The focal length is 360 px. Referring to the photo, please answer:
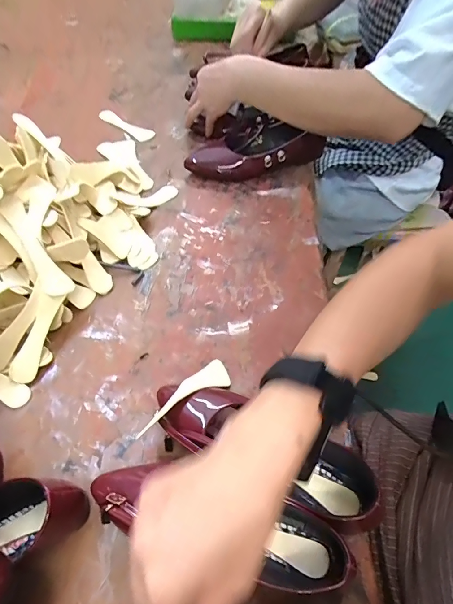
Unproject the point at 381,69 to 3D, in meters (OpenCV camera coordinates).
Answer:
(0.194, -0.283, 0.523)

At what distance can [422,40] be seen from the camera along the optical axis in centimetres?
49.4

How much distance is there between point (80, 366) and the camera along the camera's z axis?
43.8 centimetres

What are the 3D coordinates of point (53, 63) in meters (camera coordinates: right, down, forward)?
(-0.427, -0.559, 0.966)

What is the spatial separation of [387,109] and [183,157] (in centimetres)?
34.1

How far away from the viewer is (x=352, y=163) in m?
0.754

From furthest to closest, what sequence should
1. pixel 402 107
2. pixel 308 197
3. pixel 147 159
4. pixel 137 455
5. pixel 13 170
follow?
pixel 147 159 → pixel 308 197 → pixel 402 107 → pixel 13 170 → pixel 137 455

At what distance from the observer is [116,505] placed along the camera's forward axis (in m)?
0.289

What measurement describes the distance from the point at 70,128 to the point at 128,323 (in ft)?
1.861

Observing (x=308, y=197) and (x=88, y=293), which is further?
(x=308, y=197)

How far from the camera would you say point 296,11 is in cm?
89.2

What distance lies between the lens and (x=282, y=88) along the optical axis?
1.913 feet

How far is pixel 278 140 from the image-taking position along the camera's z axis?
2.272 ft

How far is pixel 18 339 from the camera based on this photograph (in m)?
0.434

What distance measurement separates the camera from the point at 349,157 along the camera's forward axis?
75.6 centimetres

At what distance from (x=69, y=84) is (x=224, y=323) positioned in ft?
2.523

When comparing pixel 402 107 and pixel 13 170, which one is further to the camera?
pixel 402 107

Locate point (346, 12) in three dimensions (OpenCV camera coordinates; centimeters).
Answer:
(40.3, -96.5, 145.6)

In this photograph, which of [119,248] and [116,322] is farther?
[119,248]

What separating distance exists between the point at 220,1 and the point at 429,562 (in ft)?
3.675

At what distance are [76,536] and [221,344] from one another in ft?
0.877

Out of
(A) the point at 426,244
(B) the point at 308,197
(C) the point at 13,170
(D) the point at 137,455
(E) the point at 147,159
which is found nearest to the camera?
(A) the point at 426,244

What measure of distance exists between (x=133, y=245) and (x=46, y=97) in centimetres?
58.3
